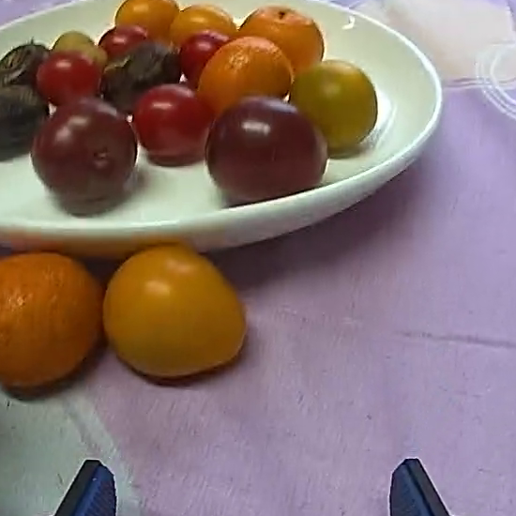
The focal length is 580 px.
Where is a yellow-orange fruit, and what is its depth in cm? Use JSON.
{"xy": [174, 310], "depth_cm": 15.6}
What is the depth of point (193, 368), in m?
0.164
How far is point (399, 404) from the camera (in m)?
0.167
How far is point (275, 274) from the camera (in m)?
0.201
